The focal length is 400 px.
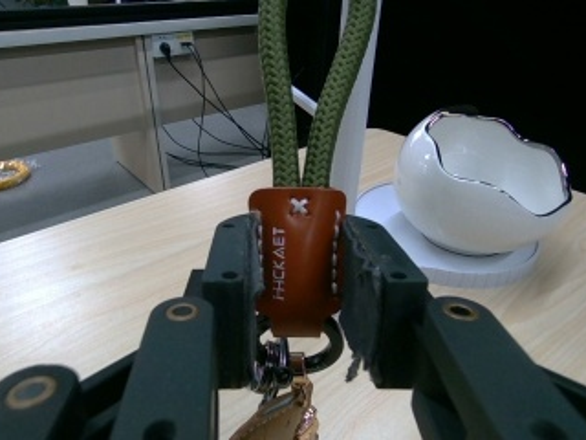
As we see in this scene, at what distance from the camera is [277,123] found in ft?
0.343

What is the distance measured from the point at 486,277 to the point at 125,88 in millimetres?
1451

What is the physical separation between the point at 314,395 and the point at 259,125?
180.2 centimetres

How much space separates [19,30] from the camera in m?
1.048

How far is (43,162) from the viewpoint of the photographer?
2.021 metres

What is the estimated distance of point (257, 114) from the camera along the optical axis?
1.885 meters

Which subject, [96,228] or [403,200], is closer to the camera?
[403,200]

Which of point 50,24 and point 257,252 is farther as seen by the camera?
point 50,24

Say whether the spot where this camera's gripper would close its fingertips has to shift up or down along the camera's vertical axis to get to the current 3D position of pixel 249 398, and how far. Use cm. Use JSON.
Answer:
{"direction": "down", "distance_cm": 9.9}

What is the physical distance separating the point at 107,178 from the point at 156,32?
834 mm

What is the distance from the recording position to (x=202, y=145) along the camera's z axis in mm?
2131

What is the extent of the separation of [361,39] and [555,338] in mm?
279

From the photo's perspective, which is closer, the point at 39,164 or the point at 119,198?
the point at 119,198

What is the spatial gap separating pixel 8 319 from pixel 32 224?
1.507 metres

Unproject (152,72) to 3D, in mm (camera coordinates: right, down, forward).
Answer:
(-526, -553, 1453)

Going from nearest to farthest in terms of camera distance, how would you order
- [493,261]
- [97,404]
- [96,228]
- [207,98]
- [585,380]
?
[97,404]
[585,380]
[493,261]
[96,228]
[207,98]

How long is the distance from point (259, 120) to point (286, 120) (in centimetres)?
188.1

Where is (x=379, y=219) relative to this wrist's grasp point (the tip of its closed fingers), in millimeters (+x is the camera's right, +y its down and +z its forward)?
(81, -8, 274)

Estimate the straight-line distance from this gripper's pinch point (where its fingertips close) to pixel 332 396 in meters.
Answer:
0.160

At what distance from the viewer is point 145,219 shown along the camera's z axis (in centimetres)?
40.3

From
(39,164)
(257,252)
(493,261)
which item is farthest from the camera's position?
(39,164)

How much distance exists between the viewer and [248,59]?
167.9 centimetres

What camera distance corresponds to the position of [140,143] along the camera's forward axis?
170.5cm

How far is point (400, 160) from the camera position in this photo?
0.343 m

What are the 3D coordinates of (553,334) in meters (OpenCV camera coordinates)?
(0.183, 0.081, 0.291)

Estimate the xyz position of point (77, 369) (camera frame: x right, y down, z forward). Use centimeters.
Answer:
(-13.8, 9.6, 24.5)

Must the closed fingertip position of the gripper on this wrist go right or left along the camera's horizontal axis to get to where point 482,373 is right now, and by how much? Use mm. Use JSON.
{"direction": "right", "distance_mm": 25}
